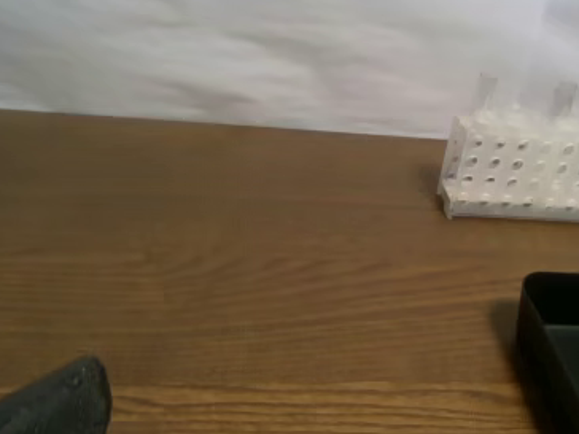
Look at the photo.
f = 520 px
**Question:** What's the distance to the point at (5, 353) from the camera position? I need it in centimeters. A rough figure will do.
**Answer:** 32

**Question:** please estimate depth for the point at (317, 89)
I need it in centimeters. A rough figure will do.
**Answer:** 61

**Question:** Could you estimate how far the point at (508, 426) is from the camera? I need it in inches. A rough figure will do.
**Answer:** 11

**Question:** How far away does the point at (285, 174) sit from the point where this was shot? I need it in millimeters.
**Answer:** 530

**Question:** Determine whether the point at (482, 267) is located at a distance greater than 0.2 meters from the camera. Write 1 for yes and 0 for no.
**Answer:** 1

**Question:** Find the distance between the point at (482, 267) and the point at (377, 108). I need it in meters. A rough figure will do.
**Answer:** 0.27

